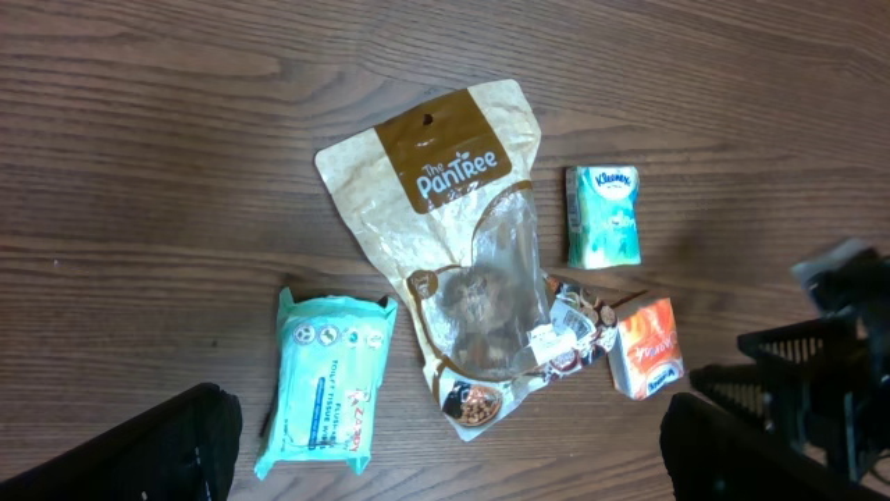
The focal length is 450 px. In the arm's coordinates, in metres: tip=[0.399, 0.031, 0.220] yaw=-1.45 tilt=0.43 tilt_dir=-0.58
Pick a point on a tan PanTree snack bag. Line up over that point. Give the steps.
Tan PanTree snack bag: at (427, 181)
Where the gripper would land: (351, 257)
Gap right in the picture ≈ 0.045 m
Gap up in the picture ≈ 0.052 m
Picture right, in the arm's axes = (cos(yaw), sin(yaw)) = (cos(-1.45), sin(-1.45)) = (0.121, -0.993)
Picture up, in the arm's axes = (-sin(yaw), cos(yaw)) = (0.993, 0.121)
Move = gap right * picture right + gap up * picture up = 0.045 * (0.121, -0.993) + 0.052 * (0.993, 0.121) = (0.057, -0.038) m
New position = tip + move = (0.399, 0.031) + (0.057, -0.038) = (0.456, -0.007) m
Length of the move = sqrt(0.057^2 + (-0.038)^2) = 0.069 m
Lined up before the move (within 0.02 m)? 0.069 >= 0.02, so no
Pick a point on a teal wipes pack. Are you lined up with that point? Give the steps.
Teal wipes pack: at (335, 329)
Where the gripper would land: (351, 257)
Gap right in the picture ≈ -0.013 m
Gap up in the picture ≈ -0.043 m
Picture right, in the arm's axes = (cos(yaw), sin(yaw)) = (cos(-1.45), sin(-1.45)) = (0.121, -0.993)
Picture up, in the arm's axes = (-sin(yaw), cos(yaw)) = (0.993, 0.121)
Move = gap right * picture right + gap up * picture up = -0.013 * (0.121, -0.993) + (-0.043) * (0.993, 0.121) = (-0.044, 0.008) m
New position = tip + move = (0.399, 0.031) + (-0.044, 0.008) = (0.355, 0.039) m
Length of the move = sqrt((-0.044)^2 + 0.008^2) = 0.045 m
Lined up (within 0.02 m)? 0.045 >= 0.02, so no
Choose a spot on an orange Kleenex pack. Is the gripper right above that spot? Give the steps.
Orange Kleenex pack: at (644, 355)
Where the gripper would land: (351, 257)
Gap right in the picture ≈ 0.222 m
Gap up in the picture ≈ -0.080 m
Picture right, in the arm's axes = (cos(yaw), sin(yaw)) = (cos(-1.45), sin(-1.45)) = (0.121, -0.993)
Picture up, in the arm's axes = (-sin(yaw), cos(yaw)) = (0.993, 0.121)
Move = gap right * picture right + gap up * picture up = 0.222 * (0.121, -0.993) + (-0.080) * (0.993, 0.121) = (-0.053, -0.230) m
New position = tip + move = (0.399, 0.031) + (-0.053, -0.230) = (0.346, -0.199) m
Length of the move = sqrt((-0.053)^2 + (-0.230)^2) = 0.236 m
Lined up (within 0.02 m)? 0.236 >= 0.02, so no
